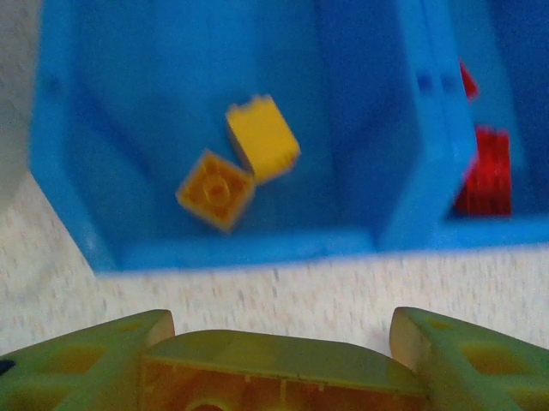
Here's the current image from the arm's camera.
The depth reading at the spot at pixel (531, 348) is 0.067 meters.
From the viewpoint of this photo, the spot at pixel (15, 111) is 0.228 meters away.
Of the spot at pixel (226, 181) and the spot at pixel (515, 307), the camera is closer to the spot at pixel (226, 181).
